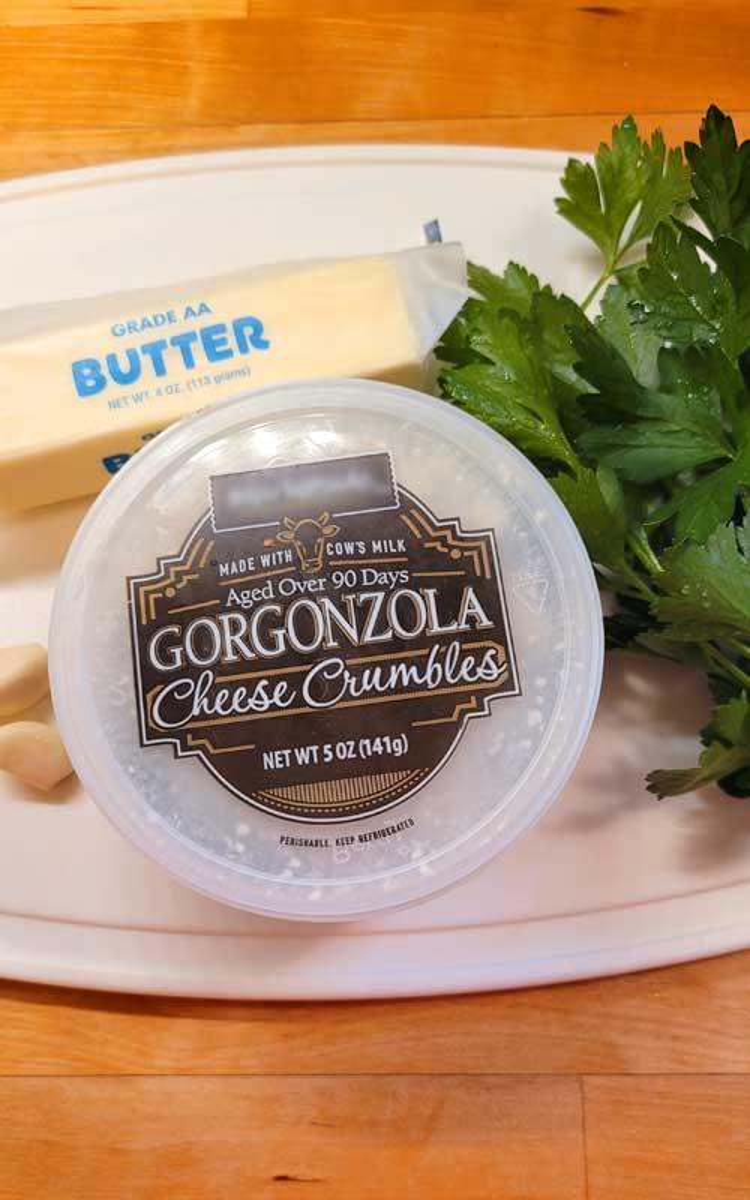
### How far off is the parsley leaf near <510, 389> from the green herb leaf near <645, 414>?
Approximately 3.3 centimeters.

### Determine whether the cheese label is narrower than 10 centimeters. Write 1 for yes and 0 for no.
1

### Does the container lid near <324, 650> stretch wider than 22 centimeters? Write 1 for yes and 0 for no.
0

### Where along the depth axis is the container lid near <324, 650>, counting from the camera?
Approximately 35.6 centimeters.

